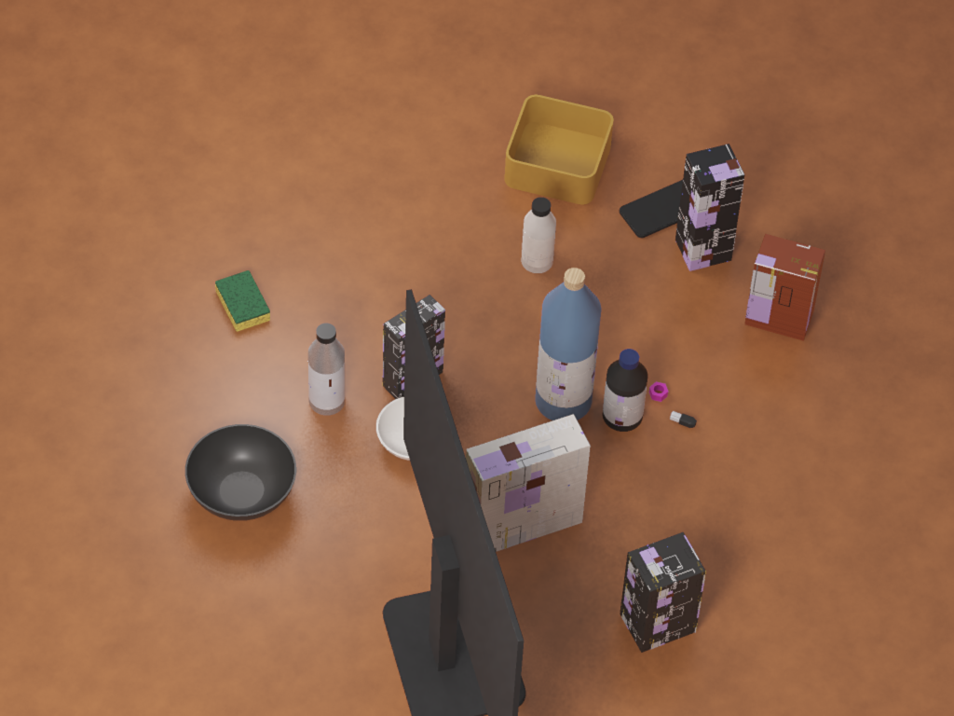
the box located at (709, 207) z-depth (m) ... 4.89
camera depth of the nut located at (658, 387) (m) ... 4.86
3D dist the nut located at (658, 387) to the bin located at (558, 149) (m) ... 0.50
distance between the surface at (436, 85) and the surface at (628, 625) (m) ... 1.09
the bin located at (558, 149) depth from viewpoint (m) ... 5.15
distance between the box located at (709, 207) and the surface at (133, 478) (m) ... 0.99
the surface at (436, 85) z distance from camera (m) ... 5.23
